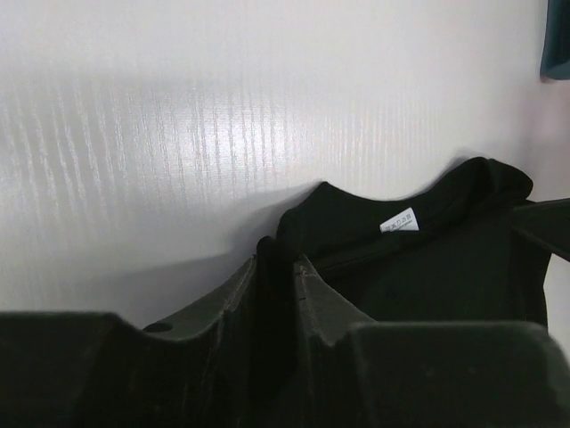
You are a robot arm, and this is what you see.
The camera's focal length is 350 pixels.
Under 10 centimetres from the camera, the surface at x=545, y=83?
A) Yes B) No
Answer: B
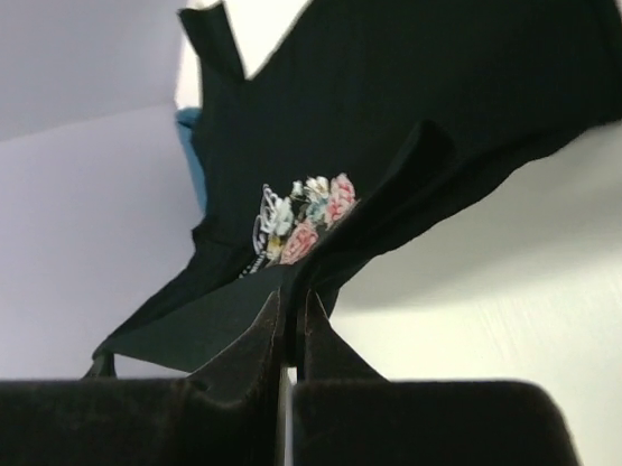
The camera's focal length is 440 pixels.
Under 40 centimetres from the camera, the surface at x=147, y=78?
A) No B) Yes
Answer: A
